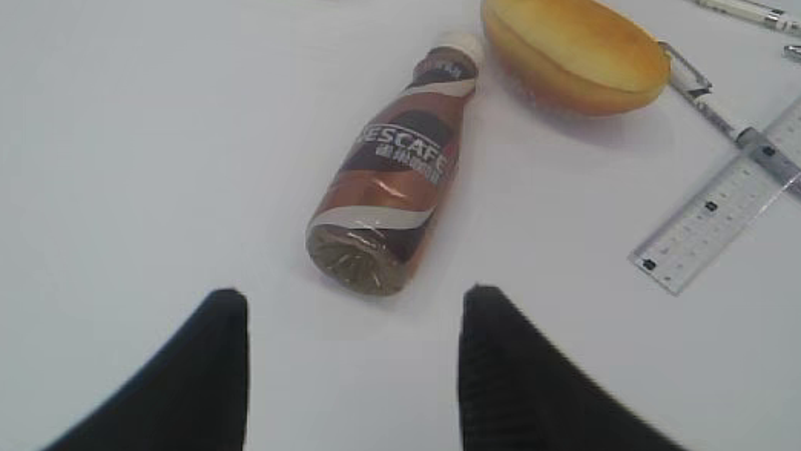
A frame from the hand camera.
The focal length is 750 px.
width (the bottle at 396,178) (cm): 5.4
